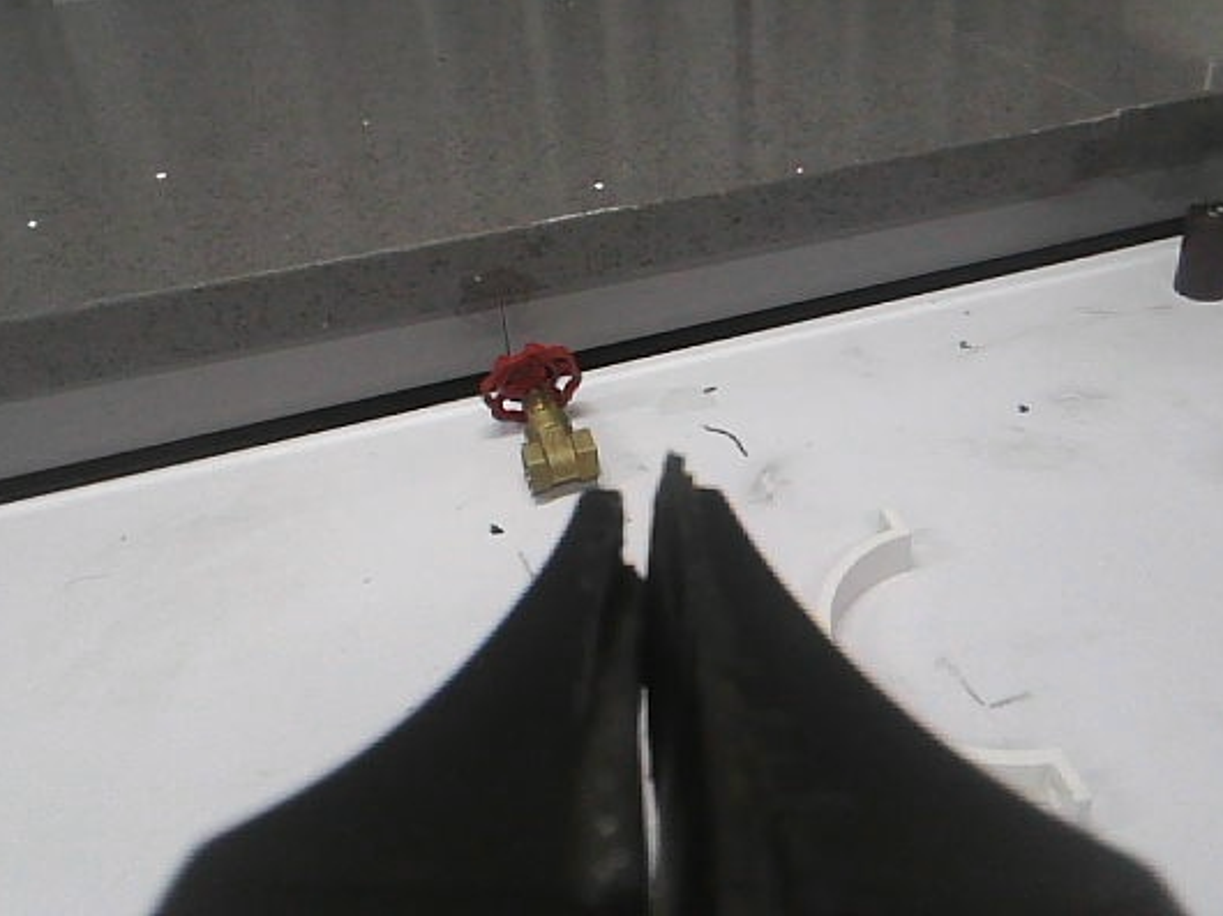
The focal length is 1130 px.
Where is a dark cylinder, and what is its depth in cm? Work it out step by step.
Location: (1212, 224)
Endpoints: (1197, 297), (1219, 203)
Size in pixels = √((1219 − 1197)² + (297 − 203)²) = 97 px
Physical size ≈ 5.5 cm
Depth = focal length × physical size / size in pixels = 1130 × 5.5 / 97 = 64.1 cm
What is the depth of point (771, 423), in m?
0.58
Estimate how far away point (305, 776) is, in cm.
41.2
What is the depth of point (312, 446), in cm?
58.7
